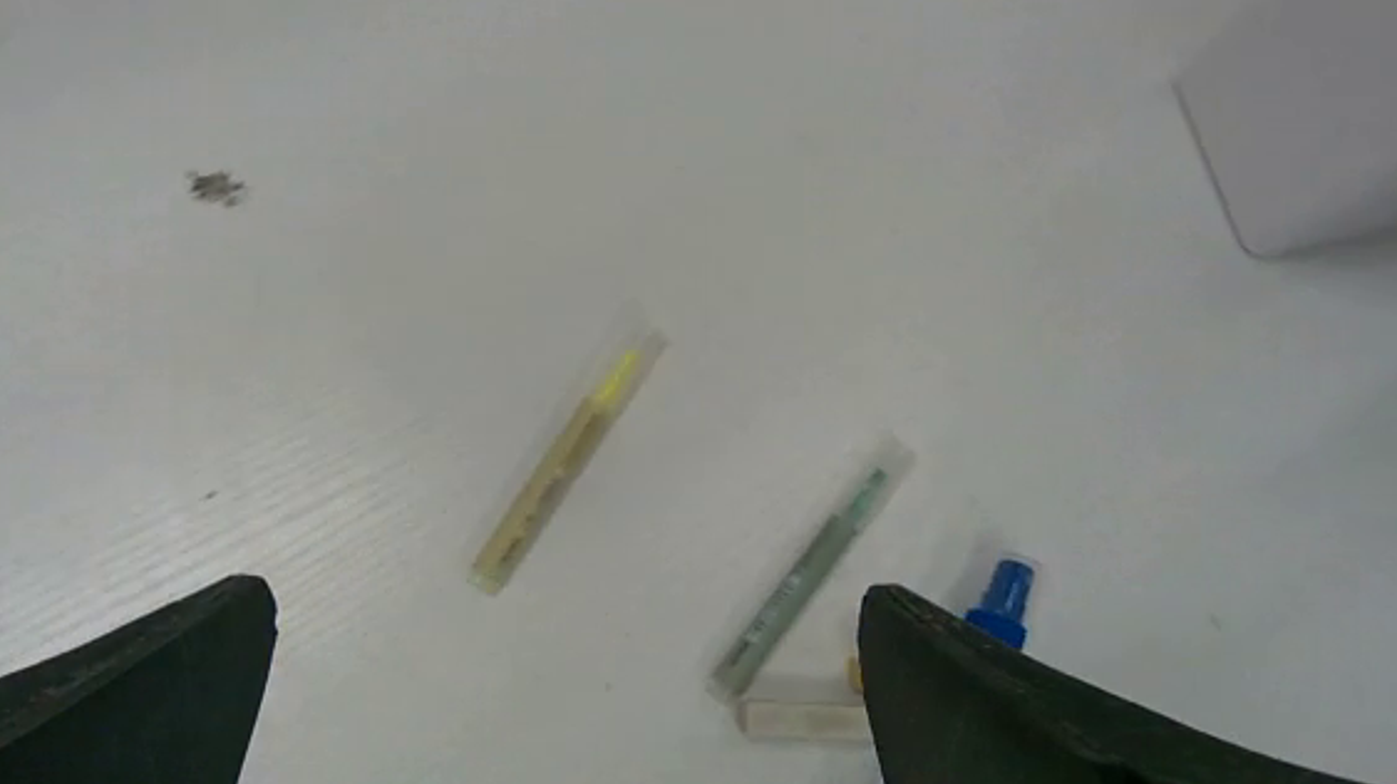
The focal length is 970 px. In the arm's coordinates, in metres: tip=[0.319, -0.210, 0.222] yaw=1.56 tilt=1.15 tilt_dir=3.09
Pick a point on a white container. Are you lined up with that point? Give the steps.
White container: at (1301, 127)
Where the gripper would land if lowered straight down: (530, 683)
Offset right in the picture ≈ 0.284 m
Offset up in the picture ≈ 0.205 m
Picture right, in the arm's axes = (cos(yaw), sin(yaw)) = (cos(1.56), sin(1.56)) = (0.011, 1.000)
Picture up, in the arm's axes = (-sin(yaw), cos(yaw)) = (-1.000, 0.011)
Move = offset right * picture right + offset up * picture up = 0.284 * (0.011, 1.000) + 0.205 * (-1.000, 0.011) = (-0.202, 0.286) m
Target = tip + move = (0.319, -0.210) + (-0.202, 0.286) = (0.117, 0.076) m
Distance to move = sqrt((-0.202)^2 + 0.286^2) = 0.350 m
Lined up (within 0.02 m)? 0.350 >= 0.02, so no
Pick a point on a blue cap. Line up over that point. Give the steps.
Blue cap: at (1003, 604)
Where the gripper would land if lowered straight down: (530, 683)
Offset right in the picture ≈ 0.166 m
Offset up in the picture ≈ 0.028 m
Picture right, in the arm's axes = (cos(yaw), sin(yaw)) = (cos(1.56), sin(1.56)) = (0.011, 1.000)
Picture up, in the arm's axes = (-sin(yaw), cos(yaw)) = (-1.000, 0.011)
Move = offset right * picture right + offset up * picture up = 0.166 * (0.011, 1.000) + 0.028 * (-1.000, 0.011) = (-0.026, 0.166) m
Target = tip + move = (0.319, -0.210) + (-0.026, 0.166) = (0.293, -0.044) m
Distance to move = sqrt((-0.026)^2 + 0.166^2) = 0.168 m
Lined up already (within 0.02 m)? 0.168 >= 0.02, so no
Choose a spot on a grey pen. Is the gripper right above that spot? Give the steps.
Grey pen: at (812, 569)
Where the gripper would land if lowered straight down: (530, 683)
Offset right in the picture ≈ 0.103 m
Offset up in the picture ≈ 0.042 m
Picture right, in the arm's axes = (cos(yaw), sin(yaw)) = (cos(1.56), sin(1.56)) = (0.011, 1.000)
Picture up, in the arm's axes = (-sin(yaw), cos(yaw)) = (-1.000, 0.011)
Move = offset right * picture right + offset up * picture up = 0.103 * (0.011, 1.000) + 0.042 * (-1.000, 0.011) = (-0.041, 0.103) m
Target = tip + move = (0.319, -0.210) + (-0.041, 0.103) = (0.278, -0.107) m
Distance to move = sqrt((-0.041)^2 + 0.103^2) = 0.111 m
Lined up (within 0.02 m)? 0.111 >= 0.02, so no
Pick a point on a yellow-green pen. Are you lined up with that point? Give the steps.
Yellow-green pen: at (564, 460)
Where the gripper would land if lowered straight down: (530, 683)
Offset right in the picture ≈ 0.011 m
Offset up in the picture ≈ 0.080 m
Picture right, in the arm's axes = (cos(yaw), sin(yaw)) = (cos(1.56), sin(1.56)) = (0.011, 1.000)
Picture up, in the arm's axes = (-sin(yaw), cos(yaw)) = (-1.000, 0.011)
Move = offset right * picture right + offset up * picture up = 0.011 * (0.011, 1.000) + 0.080 * (-1.000, 0.011) = (-0.080, 0.012) m
Target = tip + move = (0.319, -0.210) + (-0.080, 0.012) = (0.239, -0.198) m
Distance to move = sqrt((-0.080)^2 + 0.012^2) = 0.081 m
Lined up (within 0.02 m)? 0.081 >= 0.02, so no
